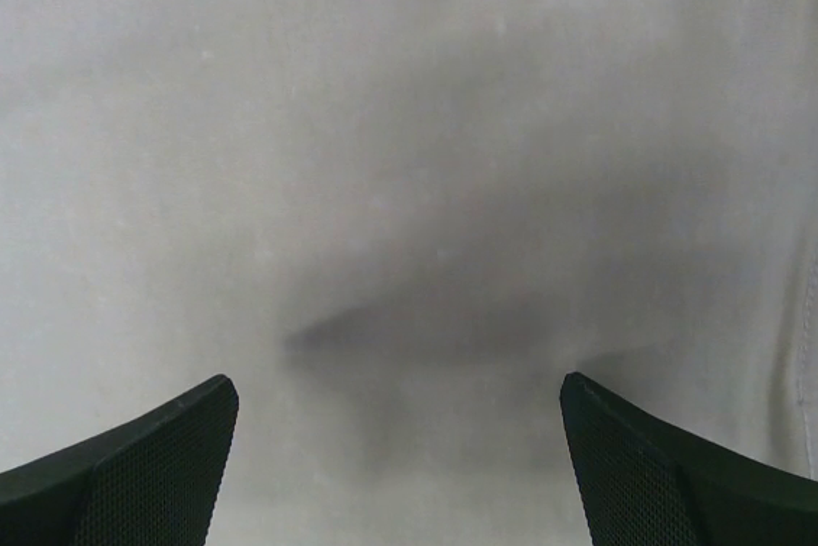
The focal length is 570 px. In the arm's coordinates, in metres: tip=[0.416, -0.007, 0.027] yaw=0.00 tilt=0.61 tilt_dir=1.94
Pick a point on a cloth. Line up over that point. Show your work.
Cloth: at (395, 193)
Going straight down, the gripper lands at: (407, 368)
Offset right in the picture ≈ -0.002 m
Offset up in the picture ≈ 0.049 m
Picture right, in the arm's axes = (cos(yaw), sin(yaw)) = (cos(0.00), sin(0.00)) = (1.000, 0.000)
Picture up, in the arm's axes = (-sin(yaw), cos(yaw)) = (0.000, 1.000)
Move = offset right · picture right + offset up · picture up = -0.002 · (1.000, 0.000) + 0.049 · (0.000, 1.000) = (-0.002, 0.049) m
Goal = tip + move = (0.416, -0.007) + (-0.002, 0.049) = (0.414, 0.042) m
Length of the move = √((-0.002)² + 0.049²) = 0.049 m
Already lined up (within 0.02 m)? 0.049 ≥ 0.02, so no
